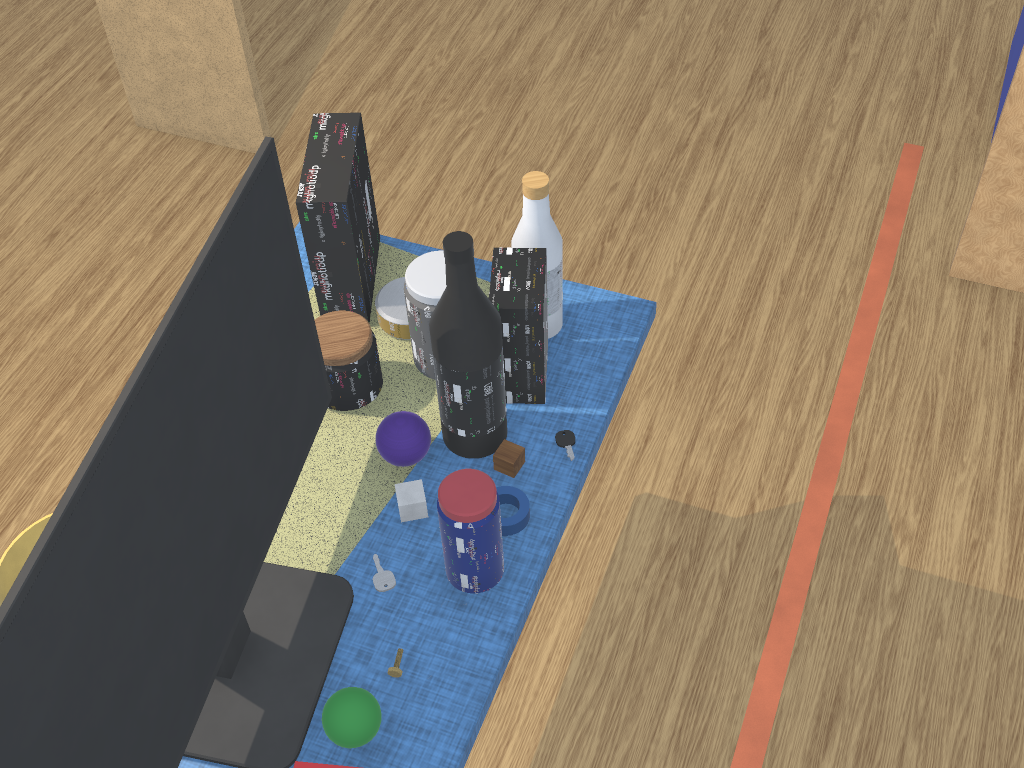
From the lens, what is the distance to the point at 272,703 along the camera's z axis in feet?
3.920

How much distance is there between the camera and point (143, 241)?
3.068m

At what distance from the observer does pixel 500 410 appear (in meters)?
1.358

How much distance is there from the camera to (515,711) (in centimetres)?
220.6

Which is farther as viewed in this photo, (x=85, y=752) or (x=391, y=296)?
(x=391, y=296)

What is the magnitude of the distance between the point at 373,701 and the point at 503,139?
2342mm

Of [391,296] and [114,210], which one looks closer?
[391,296]

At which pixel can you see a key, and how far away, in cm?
(383, 577), 129.3 cm

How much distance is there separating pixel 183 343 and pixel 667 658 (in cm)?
150.7

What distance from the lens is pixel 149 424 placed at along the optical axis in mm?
934

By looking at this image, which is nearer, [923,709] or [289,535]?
[289,535]

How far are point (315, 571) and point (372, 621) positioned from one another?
8.6 cm

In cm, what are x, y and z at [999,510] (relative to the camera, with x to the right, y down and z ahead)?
(98.3, 25.5, 245.6)

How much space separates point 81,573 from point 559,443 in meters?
0.651

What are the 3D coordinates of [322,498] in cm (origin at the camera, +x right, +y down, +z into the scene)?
(-21.3, 12.8, 136.6)

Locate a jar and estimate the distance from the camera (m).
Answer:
[349,359], 1.382 m

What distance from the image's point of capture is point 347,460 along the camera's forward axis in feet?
4.593

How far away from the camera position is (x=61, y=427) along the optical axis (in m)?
2.678

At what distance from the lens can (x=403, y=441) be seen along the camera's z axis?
1.346 meters
